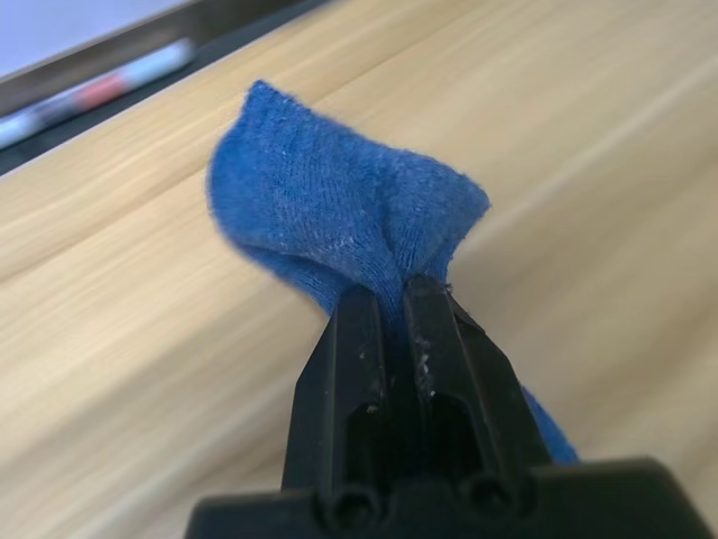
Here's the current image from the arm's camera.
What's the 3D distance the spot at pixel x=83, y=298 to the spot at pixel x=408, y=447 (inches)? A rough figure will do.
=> 5 in.
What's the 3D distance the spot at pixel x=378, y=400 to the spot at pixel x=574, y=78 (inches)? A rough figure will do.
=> 7 in.
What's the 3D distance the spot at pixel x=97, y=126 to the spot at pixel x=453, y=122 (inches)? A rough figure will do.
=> 5 in.
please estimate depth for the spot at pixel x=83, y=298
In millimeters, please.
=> 134 mm.
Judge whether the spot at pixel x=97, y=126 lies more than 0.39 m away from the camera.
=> No.
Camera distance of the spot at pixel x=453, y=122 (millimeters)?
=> 167 mm.
